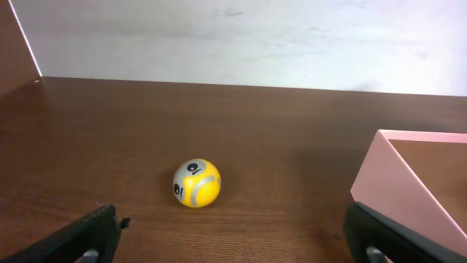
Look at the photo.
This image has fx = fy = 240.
The real width of the yellow toy at (197, 178) is roughly 2.2in.
The yellow toy at (197, 178) appears at a camera distance of 10.8in.
